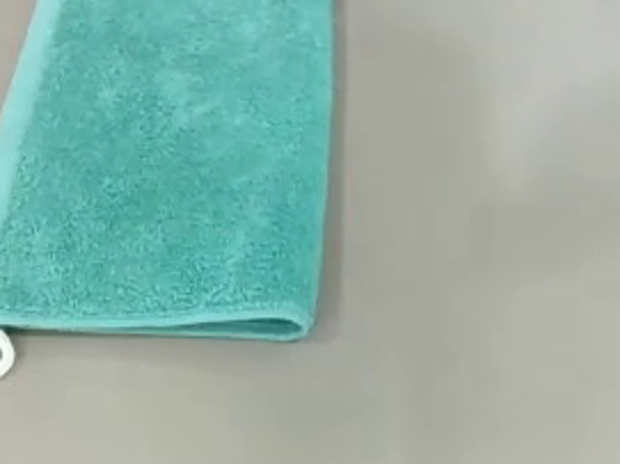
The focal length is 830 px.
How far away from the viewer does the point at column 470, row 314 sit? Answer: 374 millimetres
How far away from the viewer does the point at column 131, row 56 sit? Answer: 452 millimetres
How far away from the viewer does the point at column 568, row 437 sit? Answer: 344 millimetres
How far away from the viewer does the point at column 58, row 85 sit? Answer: 440 millimetres
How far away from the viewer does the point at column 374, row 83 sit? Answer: 446 millimetres
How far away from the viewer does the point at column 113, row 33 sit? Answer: 462 millimetres
